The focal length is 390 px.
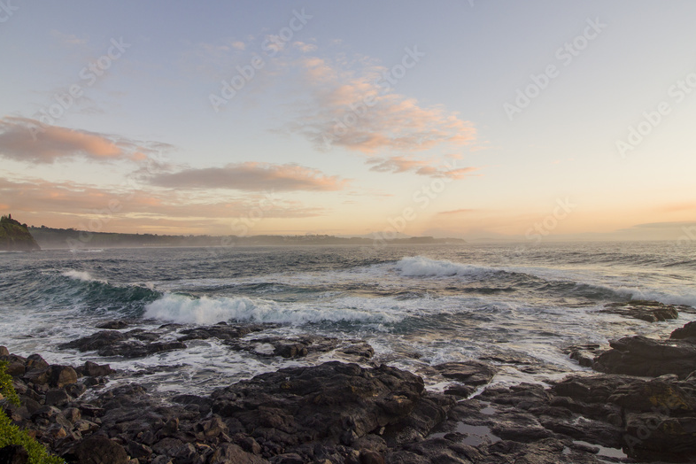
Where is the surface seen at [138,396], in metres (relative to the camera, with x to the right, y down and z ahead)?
(-6.36, 4.99, 11.24)

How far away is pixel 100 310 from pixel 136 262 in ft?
171

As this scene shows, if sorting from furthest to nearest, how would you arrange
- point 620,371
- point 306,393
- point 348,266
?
point 348,266 > point 620,371 > point 306,393

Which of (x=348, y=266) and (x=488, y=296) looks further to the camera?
(x=348, y=266)

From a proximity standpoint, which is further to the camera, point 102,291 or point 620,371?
point 102,291

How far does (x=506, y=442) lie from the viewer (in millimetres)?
9355

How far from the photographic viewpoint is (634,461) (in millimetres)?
8859

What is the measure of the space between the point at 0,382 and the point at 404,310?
22.2 metres

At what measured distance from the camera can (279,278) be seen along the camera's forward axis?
4463 cm

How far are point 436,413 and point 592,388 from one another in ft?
16.1

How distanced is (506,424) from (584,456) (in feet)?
5.89

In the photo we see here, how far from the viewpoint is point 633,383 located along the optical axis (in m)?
11.9

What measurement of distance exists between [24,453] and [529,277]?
43.3m

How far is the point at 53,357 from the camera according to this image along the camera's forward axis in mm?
15131

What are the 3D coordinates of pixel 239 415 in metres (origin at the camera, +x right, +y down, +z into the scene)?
(-2.90, 4.88, 10.07)

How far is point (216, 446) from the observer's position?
8.20 m

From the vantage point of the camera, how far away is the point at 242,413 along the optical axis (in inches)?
399

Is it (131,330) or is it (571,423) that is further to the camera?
(131,330)

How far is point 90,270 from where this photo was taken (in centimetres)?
4974

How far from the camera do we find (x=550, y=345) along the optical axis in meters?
18.0

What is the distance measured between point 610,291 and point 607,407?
2447 centimetres

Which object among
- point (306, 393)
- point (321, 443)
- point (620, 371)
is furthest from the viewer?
point (620, 371)

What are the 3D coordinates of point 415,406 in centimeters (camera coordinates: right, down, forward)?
(180, 481, 1089)
